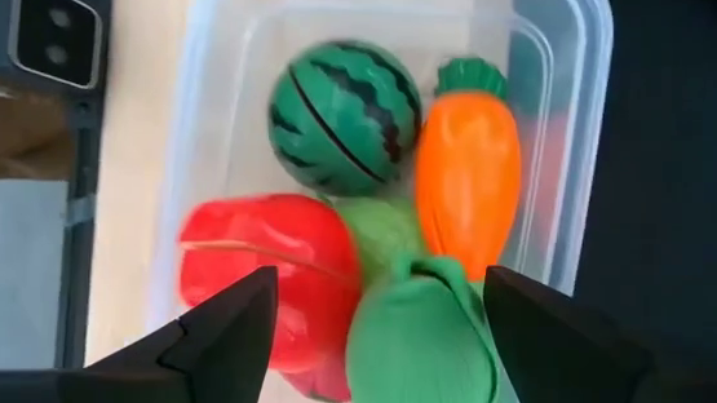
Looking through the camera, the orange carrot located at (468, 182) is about 4.7 in away.
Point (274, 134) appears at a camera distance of 5.5 in.
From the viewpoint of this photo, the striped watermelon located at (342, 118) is 5.1 in away.
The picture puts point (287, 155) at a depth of 5.5 in.
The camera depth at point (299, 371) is 4.8 in.
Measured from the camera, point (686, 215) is 6.9 in away.
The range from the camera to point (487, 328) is 4.1 in.
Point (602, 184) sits 7.1 in from the camera.
